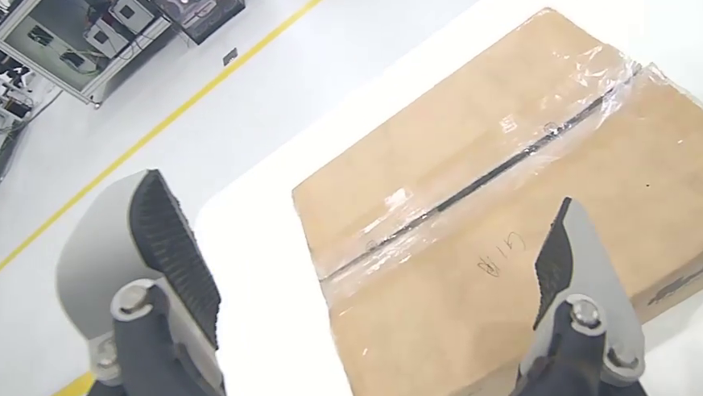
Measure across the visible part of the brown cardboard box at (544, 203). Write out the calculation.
True span ≈ 28.6 cm
Opposite edges: (338, 348), (692, 100)
Apparent span = √((692 − 338)² + (348 − 100)²) = 432 px
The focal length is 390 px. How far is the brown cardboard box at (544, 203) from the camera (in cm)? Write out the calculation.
Distance = focal length × true span ÷ apparent span = 390 × 28.6 ÷ 432 = 25.8 cm
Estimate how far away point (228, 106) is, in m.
2.027
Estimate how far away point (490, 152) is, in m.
0.285
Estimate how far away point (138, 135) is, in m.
2.370
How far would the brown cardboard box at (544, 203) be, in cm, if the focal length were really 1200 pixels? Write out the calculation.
Distance = focal length × true span ÷ apparent span = 1200 × 28.6 ÷ 432 = 79.4 cm
